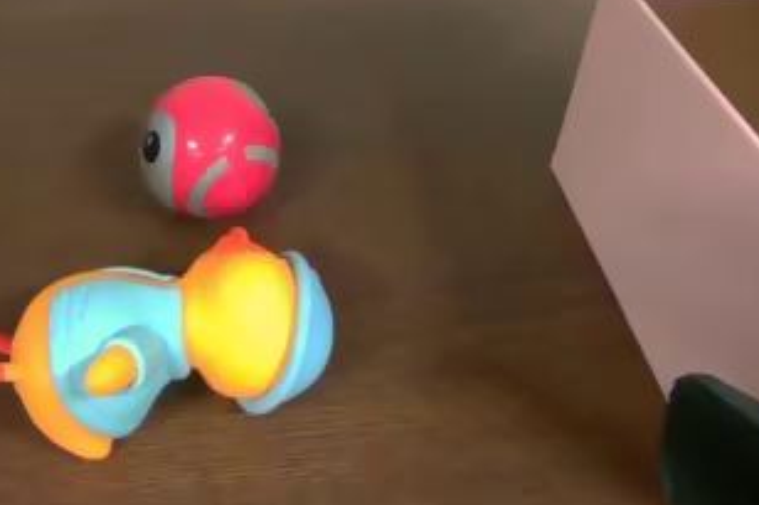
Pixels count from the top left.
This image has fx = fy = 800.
camera-nearest of the red ball and the container: container
the orange-and-blue duck toy camera range (inches): 9
the red ball grasp width (inches): 2
the red ball near column 213, row 149–the orange-and-blue duck toy near column 163, row 348 distance (inches): 4
